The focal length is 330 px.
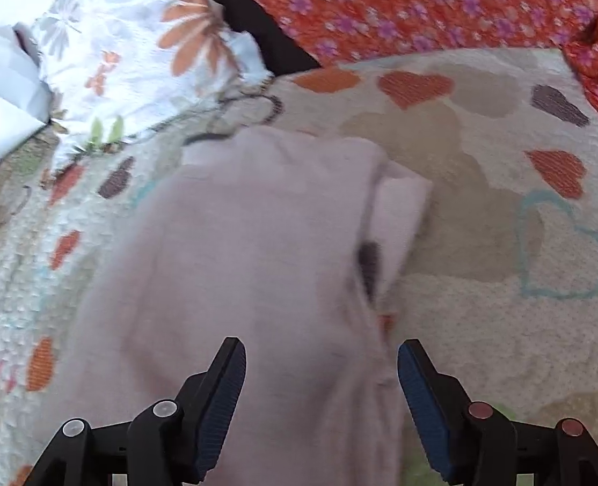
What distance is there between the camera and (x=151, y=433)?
6.2 cm

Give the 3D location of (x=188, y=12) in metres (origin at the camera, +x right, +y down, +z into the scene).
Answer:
(-0.154, -0.311, 0.346)

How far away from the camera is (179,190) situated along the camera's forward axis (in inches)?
9.12

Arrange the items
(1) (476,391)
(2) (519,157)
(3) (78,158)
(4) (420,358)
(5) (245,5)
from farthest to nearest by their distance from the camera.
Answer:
1. (3) (78,158)
2. (5) (245,5)
3. (2) (519,157)
4. (1) (476,391)
5. (4) (420,358)

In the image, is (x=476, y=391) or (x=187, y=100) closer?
(x=476, y=391)

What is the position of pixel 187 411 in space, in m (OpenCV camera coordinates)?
(-0.030, 0.043, 0.074)

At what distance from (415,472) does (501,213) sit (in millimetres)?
178

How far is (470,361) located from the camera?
0.152 metres

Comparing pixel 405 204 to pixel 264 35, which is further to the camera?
pixel 264 35

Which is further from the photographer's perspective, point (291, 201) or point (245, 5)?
point (245, 5)

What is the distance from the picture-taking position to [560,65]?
0.998 ft

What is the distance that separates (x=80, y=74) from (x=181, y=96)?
0.217 metres

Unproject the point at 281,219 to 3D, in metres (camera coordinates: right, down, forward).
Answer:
(-0.010, -0.014, 0.189)

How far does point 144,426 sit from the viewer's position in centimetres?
6.4

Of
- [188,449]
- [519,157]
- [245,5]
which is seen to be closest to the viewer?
[188,449]

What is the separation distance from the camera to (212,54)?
385 mm

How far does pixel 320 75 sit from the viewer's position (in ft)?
1.286

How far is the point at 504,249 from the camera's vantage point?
0.187 meters

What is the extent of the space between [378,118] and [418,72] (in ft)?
0.376

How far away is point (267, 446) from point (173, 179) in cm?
20.3

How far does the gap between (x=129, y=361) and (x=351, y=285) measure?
0.128 m

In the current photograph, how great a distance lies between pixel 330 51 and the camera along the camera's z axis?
440 mm

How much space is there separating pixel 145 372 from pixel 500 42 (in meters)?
0.561
